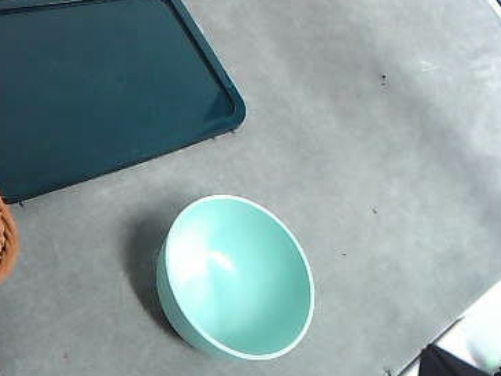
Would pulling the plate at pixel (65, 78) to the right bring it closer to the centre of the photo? yes
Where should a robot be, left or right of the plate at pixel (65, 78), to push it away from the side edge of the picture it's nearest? left
